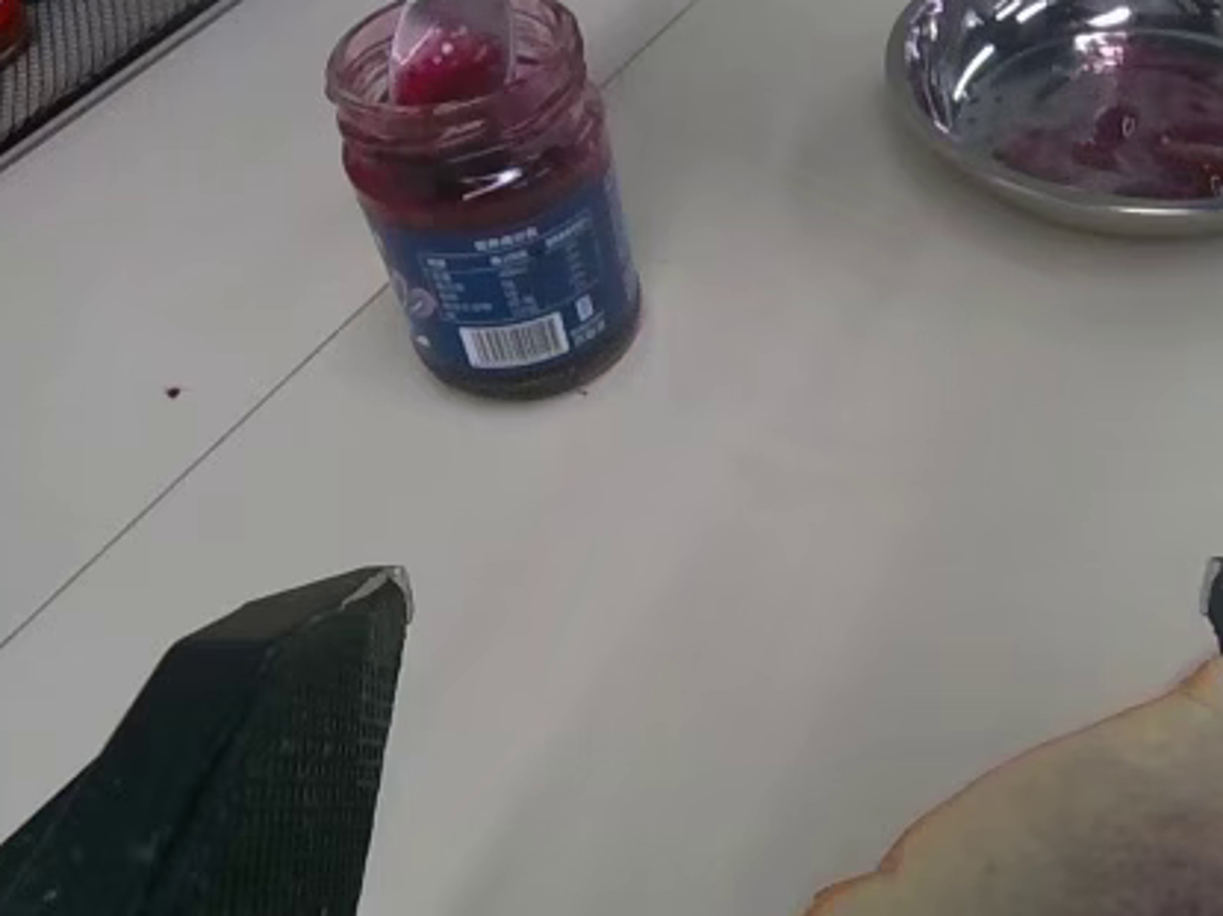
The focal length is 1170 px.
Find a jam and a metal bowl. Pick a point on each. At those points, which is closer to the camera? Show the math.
Jam: pixel (490, 192), depth ~ 23.5 cm
Metal bowl: pixel (1124, 80), depth ~ 32.8 cm
Comparison: 23.5 < 32.8
Closer to the camera: jam
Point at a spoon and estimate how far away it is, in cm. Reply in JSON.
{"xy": [452, 51], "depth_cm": 22.8}
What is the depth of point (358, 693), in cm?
9.0
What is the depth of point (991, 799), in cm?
19.6
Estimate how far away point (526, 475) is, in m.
0.27
